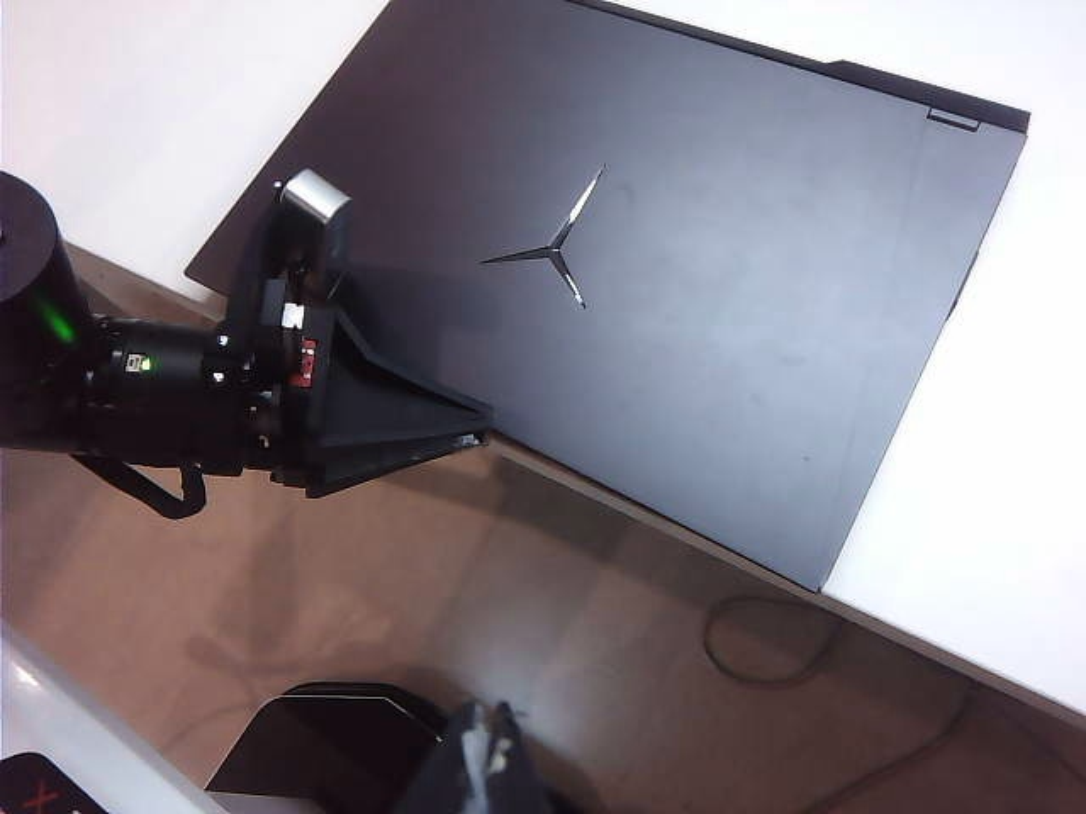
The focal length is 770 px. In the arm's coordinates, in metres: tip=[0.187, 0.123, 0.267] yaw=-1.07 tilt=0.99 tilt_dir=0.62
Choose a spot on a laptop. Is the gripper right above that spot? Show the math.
Laptop: at (681, 245)
Spot straight below the gripper: (687, 756)
Error right in the picture ≈ 0.028 m
Error up in the picture ≈ 0.225 m
Picture right, in the arm's axes = (cos(yaw), sin(yaw)) = (cos(-1.07), sin(-1.07)) = (0.480, -0.877)
Picture up, in the arm's axes = (-sin(yaw), cos(yaw)) = (0.877, 0.480)
Move = error right × picture right + error up × picture up = 0.028 × (0.480, -0.877) + 0.225 × (0.877, 0.480) = (0.211, 0.083) m
New position = tip + move = (0.187, 0.123) + (0.211, 0.083) = (0.398, 0.206) m
Length of the move = √(0.211² + 0.083²) = 0.227 m
Lined up (within 0.02 m)? 0.227 ≥ 0.02, so no
